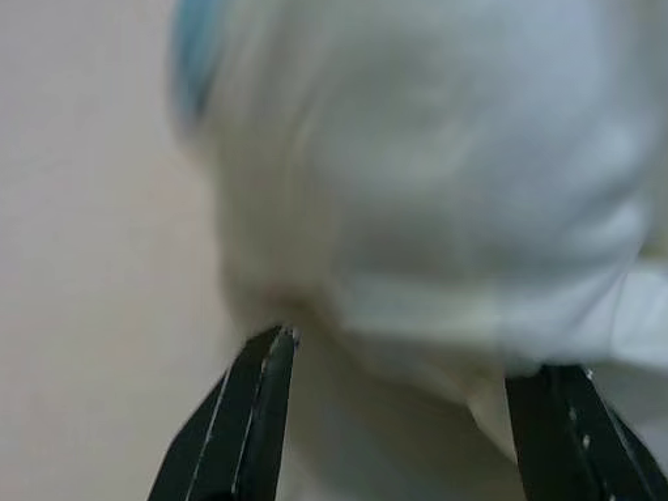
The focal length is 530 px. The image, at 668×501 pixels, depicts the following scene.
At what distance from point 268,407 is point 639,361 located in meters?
0.06

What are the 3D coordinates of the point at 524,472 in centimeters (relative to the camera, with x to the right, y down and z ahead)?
(3.0, 3.5, 8.4)

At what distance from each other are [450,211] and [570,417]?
3.4 cm

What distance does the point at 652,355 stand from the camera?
0.293 feet

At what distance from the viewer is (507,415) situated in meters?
0.09

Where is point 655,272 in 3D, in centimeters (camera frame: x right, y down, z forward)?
(6.0, 0.4, 9.7)

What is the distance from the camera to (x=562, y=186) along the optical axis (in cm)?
7.5

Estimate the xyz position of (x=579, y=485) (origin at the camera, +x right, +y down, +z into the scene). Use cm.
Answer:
(3.4, 3.2, 7.1)

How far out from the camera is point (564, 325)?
7.8 cm

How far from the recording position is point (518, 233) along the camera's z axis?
0.249 feet

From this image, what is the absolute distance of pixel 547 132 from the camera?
7.4cm

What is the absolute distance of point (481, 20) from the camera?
0.238ft

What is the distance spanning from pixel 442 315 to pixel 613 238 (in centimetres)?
2.9

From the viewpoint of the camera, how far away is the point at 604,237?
0.08 metres

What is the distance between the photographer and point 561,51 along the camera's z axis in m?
0.07

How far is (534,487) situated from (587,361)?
0.072ft

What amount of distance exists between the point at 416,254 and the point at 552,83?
0.03 m

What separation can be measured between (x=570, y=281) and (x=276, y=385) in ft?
0.17
